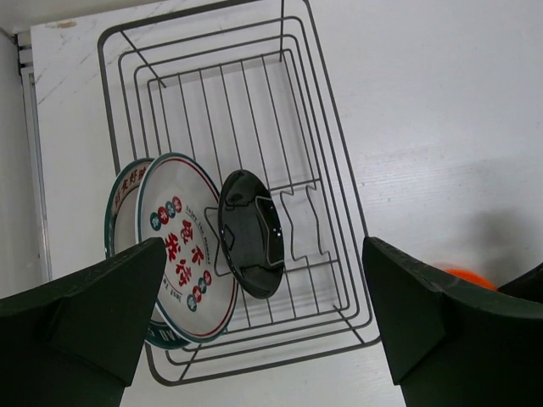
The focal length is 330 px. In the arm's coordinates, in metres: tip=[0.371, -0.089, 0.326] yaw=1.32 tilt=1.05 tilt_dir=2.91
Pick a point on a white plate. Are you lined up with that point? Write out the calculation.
White plate: pixel (197, 300)
Spot straight below the gripper: (277, 256)
Offset right in the picture: about -0.084 m
Offset up in the picture: about -0.047 m
Picture right, in the arm's axes = (cos(yaw), sin(yaw)) = (cos(1.32), sin(1.32)) = (0.248, 0.969)
Picture up, in the arm's axes = (-sin(yaw), cos(yaw)) = (-0.969, 0.248)
Move = offset right * picture right + offset up * picture up = -0.084 * (0.248, 0.969) + (-0.047) * (-0.969, 0.248) = (0.025, -0.093) m
Goal = tip + move = (0.371, -0.089) + (0.025, -0.093) = (0.396, -0.182) m
Distance to move = sqrt(0.025^2 + (-0.093)^2) = 0.096 m
Lined up (within 0.02 m)? 0.096 >= 0.02, so no
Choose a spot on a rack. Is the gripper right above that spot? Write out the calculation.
Rack: pixel (221, 84)
Spot straight below the gripper: (277, 256)
Offset right in the picture: about -0.080 m
Offset up in the picture: about 0.249 m
Picture right, in the arm's axes = (cos(yaw), sin(yaw)) = (cos(1.32), sin(1.32)) = (0.248, 0.969)
Picture up, in the arm's axes = (-sin(yaw), cos(yaw)) = (-0.969, 0.248)
Move = offset right * picture right + offset up * picture up = -0.080 * (0.248, 0.969) + 0.249 * (-0.969, 0.248) = (-0.261, -0.016) m
Goal = tip + move = (0.371, -0.089) + (-0.261, -0.016) = (0.110, -0.105) m
Distance to move = sqrt((-0.261)^2 + (-0.016)^2) = 0.261 m
Lined up (within 0.02 m)? 0.261 >= 0.02, so no
